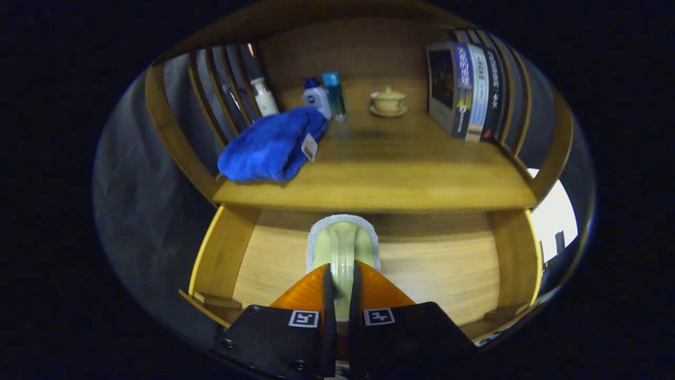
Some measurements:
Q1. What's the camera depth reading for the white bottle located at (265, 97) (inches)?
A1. 12.9 inches

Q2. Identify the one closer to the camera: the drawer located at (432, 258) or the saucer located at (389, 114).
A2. the drawer

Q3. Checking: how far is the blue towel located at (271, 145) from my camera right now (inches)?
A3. 9.1 inches

